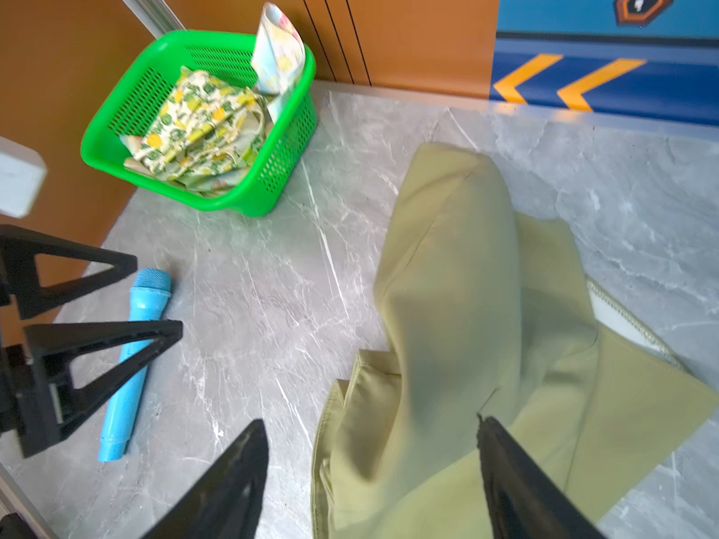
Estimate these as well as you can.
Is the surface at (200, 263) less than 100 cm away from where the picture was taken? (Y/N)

Y

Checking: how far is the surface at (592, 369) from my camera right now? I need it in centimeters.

28.3 cm

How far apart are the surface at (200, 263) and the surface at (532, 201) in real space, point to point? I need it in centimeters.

48.1 cm

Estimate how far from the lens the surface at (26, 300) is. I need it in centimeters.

23.2 cm

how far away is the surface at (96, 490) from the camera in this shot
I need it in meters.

0.415 m

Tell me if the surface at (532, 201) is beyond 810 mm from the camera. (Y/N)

N

